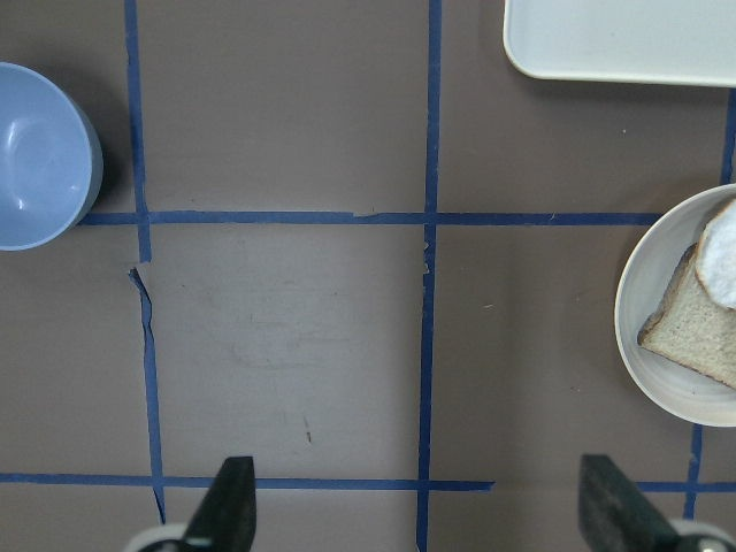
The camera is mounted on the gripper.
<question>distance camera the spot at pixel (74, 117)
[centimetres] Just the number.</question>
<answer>42.1</answer>
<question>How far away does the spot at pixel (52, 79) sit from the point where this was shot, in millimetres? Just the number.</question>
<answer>428</answer>
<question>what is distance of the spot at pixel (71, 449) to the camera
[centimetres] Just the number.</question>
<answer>47.9</answer>
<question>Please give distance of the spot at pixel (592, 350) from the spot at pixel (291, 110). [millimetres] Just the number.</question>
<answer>323</answer>
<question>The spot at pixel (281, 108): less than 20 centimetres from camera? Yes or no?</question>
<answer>No.</answer>
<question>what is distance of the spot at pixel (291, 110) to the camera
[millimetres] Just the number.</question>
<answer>430</answer>
